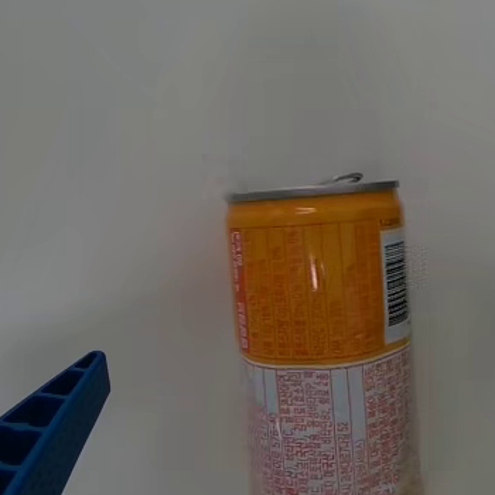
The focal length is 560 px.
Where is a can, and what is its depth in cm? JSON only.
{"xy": [321, 301], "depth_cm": 14.0}
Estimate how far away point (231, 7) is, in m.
0.18
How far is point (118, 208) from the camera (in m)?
0.17
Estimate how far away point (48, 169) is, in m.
0.17
